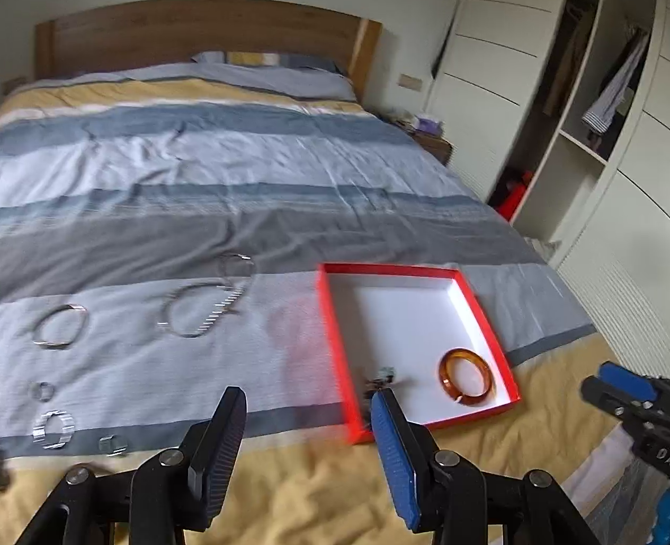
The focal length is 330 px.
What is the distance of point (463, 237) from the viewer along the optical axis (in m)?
0.632

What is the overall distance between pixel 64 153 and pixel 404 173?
2.929 feet

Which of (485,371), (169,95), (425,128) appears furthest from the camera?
(425,128)

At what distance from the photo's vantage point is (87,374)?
23.7cm

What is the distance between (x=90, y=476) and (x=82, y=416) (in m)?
0.239

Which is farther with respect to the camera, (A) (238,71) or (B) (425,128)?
(B) (425,128)

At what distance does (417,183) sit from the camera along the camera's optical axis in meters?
0.809

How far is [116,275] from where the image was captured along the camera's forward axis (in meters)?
0.339

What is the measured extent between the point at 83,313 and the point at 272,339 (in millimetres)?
224

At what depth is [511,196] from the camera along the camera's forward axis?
1.539 meters

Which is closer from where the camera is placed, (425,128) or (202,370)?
(202,370)

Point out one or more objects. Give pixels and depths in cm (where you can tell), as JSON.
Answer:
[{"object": "thin silver bangle", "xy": [61, 327]}, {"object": "silver chain bracelet", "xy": [201, 311]}, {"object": "bed", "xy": [206, 173], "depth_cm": 58.9}]

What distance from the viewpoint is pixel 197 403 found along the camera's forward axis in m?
0.257

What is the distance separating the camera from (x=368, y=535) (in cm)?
20.5

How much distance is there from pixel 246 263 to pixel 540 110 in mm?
1627

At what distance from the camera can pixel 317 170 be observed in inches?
27.72

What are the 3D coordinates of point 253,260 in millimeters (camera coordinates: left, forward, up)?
(107, 424, 17)

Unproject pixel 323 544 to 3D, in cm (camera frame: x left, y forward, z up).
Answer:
(0.4, 19.1, -21.1)
